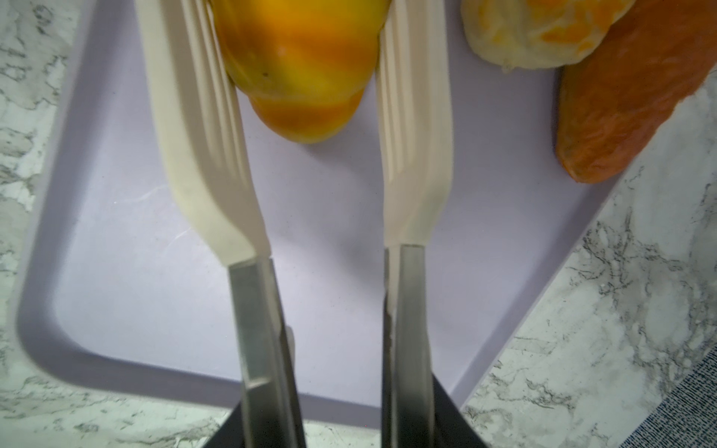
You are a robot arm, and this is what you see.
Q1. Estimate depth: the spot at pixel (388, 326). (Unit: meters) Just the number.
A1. 0.068

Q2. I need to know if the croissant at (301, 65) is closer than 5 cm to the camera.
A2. no

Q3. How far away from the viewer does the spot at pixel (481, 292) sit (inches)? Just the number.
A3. 7.0

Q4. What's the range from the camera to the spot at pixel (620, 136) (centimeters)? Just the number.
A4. 12.8

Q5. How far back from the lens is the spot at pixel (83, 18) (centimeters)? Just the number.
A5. 9.3

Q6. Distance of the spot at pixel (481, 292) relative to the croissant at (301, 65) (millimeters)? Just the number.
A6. 176

